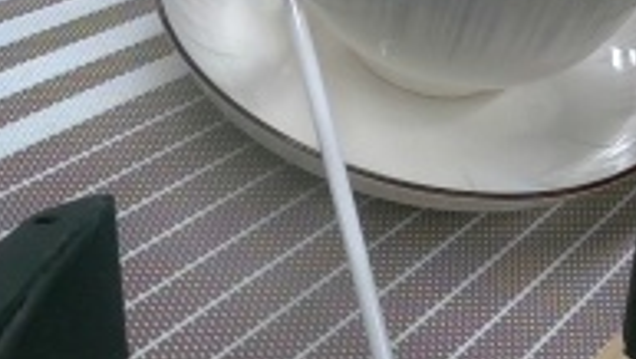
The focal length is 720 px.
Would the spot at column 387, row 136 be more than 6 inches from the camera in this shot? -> Yes.
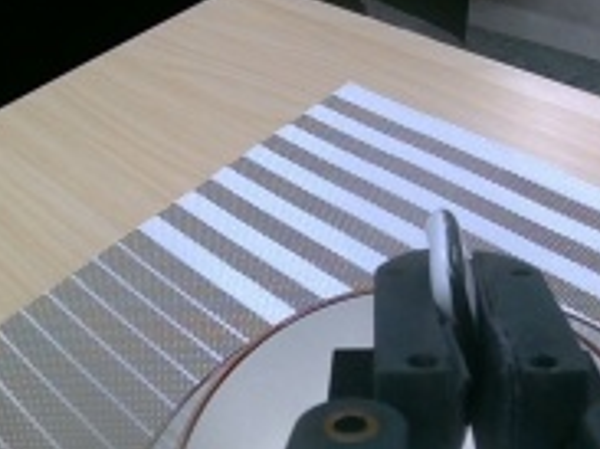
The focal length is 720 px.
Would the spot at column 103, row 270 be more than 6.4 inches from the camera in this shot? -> Yes.
